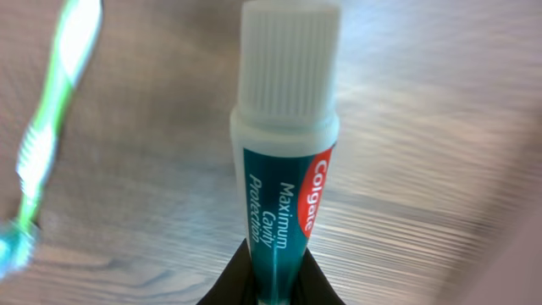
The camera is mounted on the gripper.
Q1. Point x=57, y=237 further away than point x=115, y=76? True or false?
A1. True.

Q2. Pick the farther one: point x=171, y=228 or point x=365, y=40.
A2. Point x=171, y=228.

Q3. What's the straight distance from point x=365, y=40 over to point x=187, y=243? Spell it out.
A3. Seventeen centimetres.

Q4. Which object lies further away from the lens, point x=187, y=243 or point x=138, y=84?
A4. Point x=187, y=243.

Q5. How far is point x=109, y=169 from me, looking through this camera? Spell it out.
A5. Seventeen centimetres.

